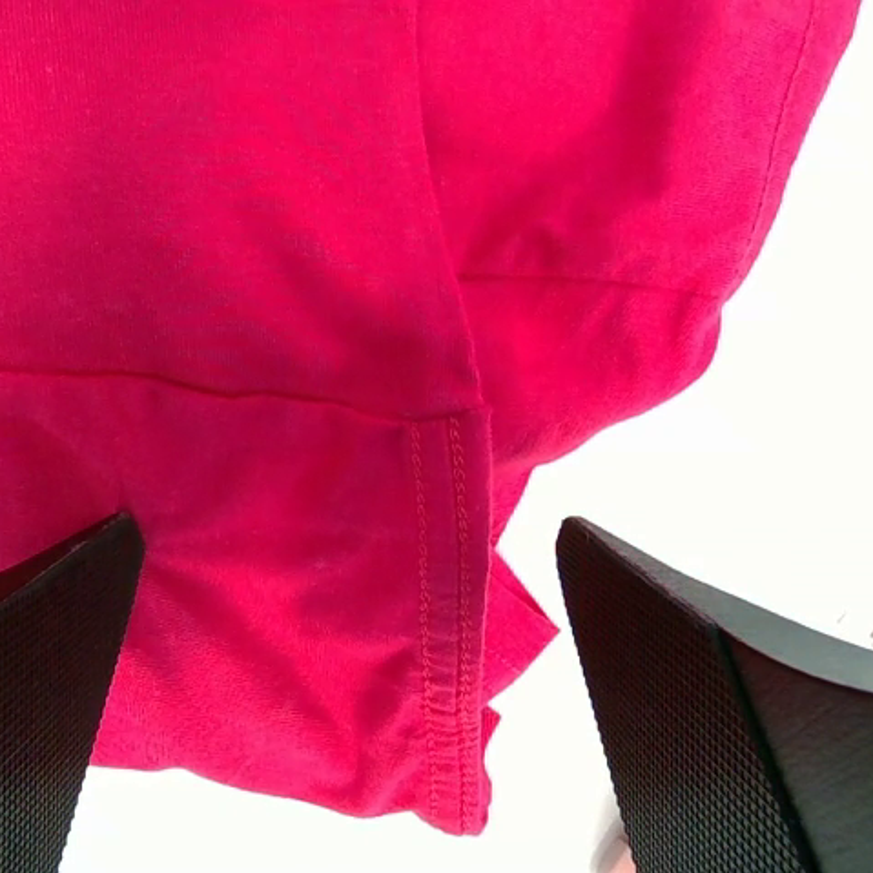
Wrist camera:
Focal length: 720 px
How far left or right of the fingertips is the crimson cloth t-shirt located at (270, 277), in centimeters? Positive means right. -1.3
What's the remaining forward stroke to the crimson cloth t-shirt, in centimeters? 2.5
